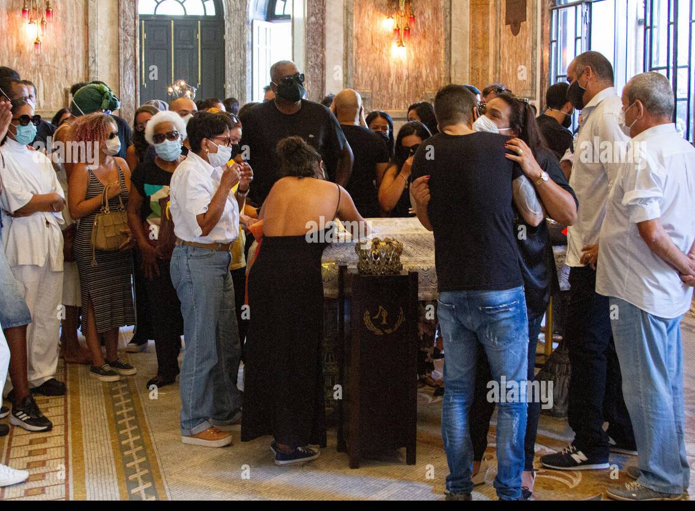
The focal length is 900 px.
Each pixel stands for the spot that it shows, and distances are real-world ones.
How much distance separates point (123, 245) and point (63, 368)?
1117mm

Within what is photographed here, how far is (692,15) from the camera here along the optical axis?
30.4 ft

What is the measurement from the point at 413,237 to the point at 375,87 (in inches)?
330

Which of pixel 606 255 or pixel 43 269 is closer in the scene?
pixel 606 255

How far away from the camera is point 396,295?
4.38 meters

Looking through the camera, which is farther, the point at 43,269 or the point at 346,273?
the point at 43,269

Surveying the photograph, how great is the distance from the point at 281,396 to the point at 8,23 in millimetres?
9668

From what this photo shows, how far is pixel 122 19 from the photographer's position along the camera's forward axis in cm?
1267

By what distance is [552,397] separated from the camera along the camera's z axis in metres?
5.37

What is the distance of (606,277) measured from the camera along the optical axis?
401 cm

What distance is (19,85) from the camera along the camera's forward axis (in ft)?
20.1

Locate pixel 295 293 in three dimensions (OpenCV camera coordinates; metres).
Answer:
(-0.26, 0.19, 4.43)

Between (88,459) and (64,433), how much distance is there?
1.62 ft

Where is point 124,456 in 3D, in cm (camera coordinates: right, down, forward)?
(-116, 105, 464)

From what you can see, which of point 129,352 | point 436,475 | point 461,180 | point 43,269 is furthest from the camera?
point 129,352

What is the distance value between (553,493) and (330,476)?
41.9 inches

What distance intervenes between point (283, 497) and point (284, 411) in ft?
1.64

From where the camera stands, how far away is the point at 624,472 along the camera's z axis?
4.45 m

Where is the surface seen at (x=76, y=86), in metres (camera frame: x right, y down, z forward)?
(-2.38, -1.48, 7.87)

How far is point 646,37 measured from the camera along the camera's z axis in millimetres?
10019

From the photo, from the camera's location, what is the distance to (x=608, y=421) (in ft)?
15.8

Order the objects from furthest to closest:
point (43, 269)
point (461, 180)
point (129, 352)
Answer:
point (129, 352)
point (43, 269)
point (461, 180)

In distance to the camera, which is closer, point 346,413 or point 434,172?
point 434,172
